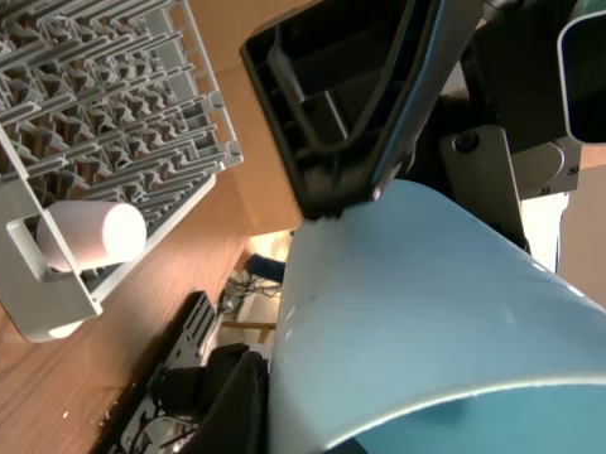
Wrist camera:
Looking at pixel column 261, row 88 and pixel column 221, row 151, the one further back is pixel column 221, row 151.
Seen from the camera, of pixel column 368, row 332 and pixel column 125, row 179 the further one is pixel column 125, row 179.
From the viewpoint of this photo, pixel column 509, row 296 is 6.3 centimetres away.
The segment joining pixel column 125, row 179 and pixel column 179, row 433 has a length of 36.4 centimetres.
In this image, the depth of pixel column 179, row 433 is roughly 55.8 centimetres.
The z-distance from the camera to pixel column 224, row 269 is 84.6 centimetres.
